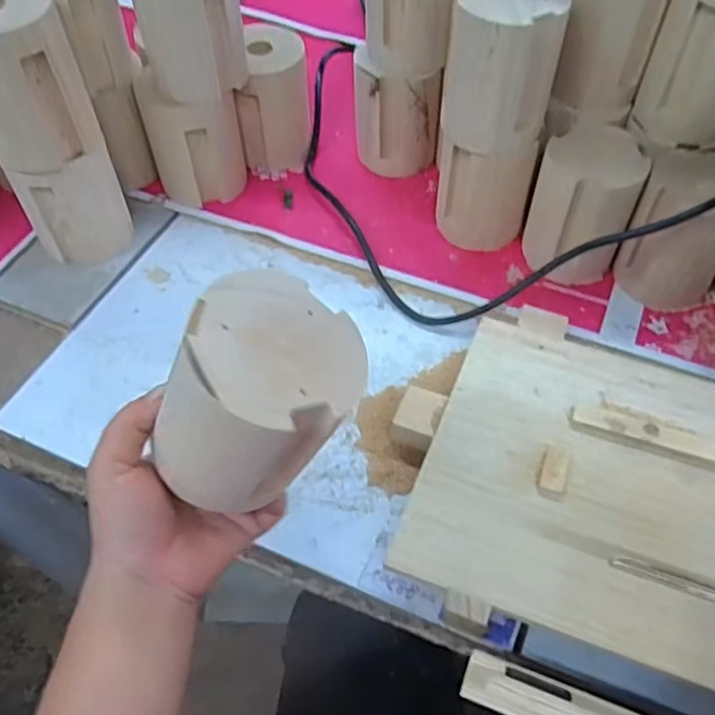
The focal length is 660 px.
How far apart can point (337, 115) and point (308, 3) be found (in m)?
0.207

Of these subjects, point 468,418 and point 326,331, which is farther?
point 468,418

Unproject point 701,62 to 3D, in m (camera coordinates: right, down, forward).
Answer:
(0.241, -0.205, 0.468)

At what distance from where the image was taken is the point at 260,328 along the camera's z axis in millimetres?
277

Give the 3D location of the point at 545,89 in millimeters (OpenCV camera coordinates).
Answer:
(137, -193, 487)

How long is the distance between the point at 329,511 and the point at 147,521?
15.7cm

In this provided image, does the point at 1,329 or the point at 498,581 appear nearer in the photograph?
the point at 498,581

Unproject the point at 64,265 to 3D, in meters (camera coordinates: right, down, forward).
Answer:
(-0.254, -0.079, 0.588)

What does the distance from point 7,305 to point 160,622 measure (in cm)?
37.3

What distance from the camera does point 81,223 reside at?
559 millimetres

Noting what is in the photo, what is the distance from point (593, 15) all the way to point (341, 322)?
35.8cm

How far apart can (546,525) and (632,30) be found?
366 mm

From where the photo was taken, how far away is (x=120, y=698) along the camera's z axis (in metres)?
0.279

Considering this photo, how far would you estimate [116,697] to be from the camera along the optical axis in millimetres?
278

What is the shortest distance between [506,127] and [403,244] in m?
0.141

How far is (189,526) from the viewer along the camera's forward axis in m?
0.330

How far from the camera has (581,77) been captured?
52.8cm

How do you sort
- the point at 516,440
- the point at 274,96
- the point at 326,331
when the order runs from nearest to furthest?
the point at 326,331 < the point at 516,440 < the point at 274,96

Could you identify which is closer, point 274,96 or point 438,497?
point 438,497

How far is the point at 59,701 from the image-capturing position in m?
0.278

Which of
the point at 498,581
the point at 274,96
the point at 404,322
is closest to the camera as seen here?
the point at 498,581

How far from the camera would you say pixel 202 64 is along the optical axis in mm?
533

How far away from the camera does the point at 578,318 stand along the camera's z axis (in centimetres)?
54.1
